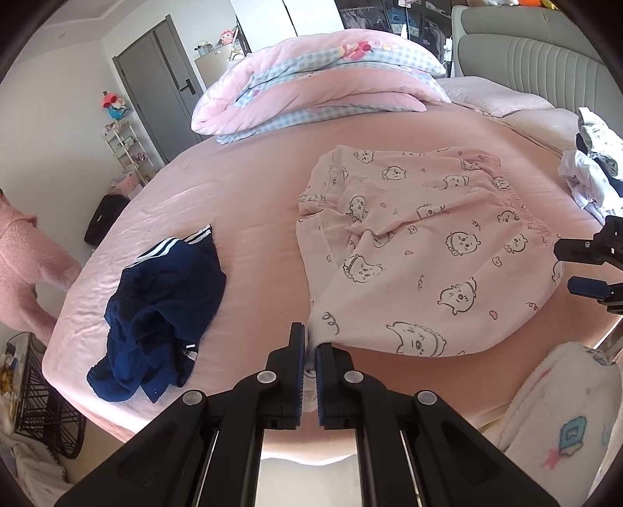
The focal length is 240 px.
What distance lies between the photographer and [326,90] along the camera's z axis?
2.056 feet

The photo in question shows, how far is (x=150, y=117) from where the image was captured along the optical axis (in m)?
2.020

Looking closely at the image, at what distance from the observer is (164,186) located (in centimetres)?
80.2

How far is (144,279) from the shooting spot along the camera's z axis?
36.2 centimetres

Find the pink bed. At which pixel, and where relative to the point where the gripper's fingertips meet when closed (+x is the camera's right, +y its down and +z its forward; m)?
(249, 187), offset (-0.131, -0.212, 0.378)

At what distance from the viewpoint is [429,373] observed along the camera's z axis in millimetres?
167

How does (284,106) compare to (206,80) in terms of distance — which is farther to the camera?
(206,80)

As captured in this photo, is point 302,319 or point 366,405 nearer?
point 366,405

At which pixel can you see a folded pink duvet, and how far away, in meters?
(319, 78), 0.609 meters

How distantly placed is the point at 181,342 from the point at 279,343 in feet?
0.379

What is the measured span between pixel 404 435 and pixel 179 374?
23.7 cm

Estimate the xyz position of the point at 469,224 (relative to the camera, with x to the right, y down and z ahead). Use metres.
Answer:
(0.195, -0.052, 0.240)

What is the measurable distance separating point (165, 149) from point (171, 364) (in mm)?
3165

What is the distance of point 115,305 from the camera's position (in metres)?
0.275

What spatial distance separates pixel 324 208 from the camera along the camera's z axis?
0.334 metres

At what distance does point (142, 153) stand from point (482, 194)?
2.952m

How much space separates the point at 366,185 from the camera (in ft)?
1.061

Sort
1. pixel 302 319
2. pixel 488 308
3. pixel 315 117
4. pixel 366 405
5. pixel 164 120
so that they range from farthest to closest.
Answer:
pixel 164 120 → pixel 315 117 → pixel 302 319 → pixel 488 308 → pixel 366 405

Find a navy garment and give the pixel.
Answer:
(164, 296)

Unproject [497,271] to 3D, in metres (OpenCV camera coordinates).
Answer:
(0.188, 0.004, 0.185)
